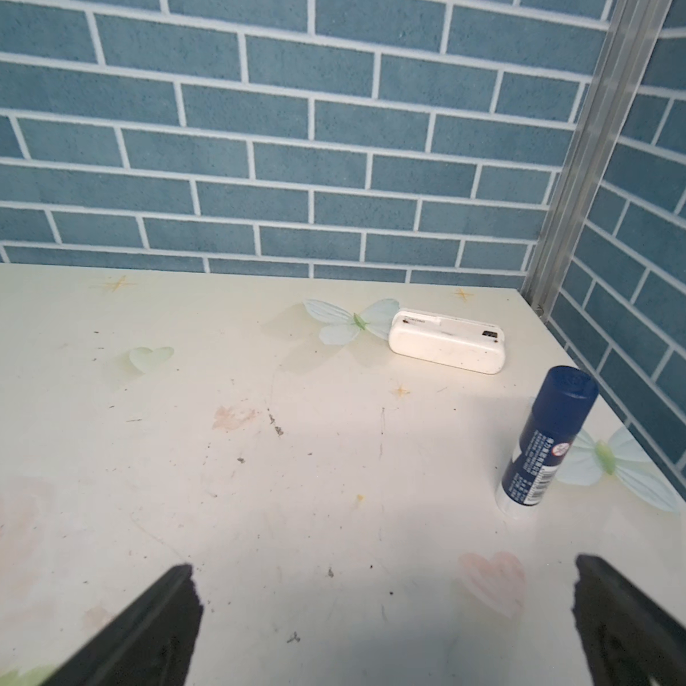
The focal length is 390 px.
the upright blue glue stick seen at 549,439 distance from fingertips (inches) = 5.7
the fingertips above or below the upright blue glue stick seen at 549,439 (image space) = below
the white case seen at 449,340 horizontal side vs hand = right
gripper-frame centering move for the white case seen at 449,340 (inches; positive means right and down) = 2.5, 2.2
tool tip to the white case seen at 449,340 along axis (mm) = 252
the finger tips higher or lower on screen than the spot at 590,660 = higher
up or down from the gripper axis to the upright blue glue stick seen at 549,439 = down
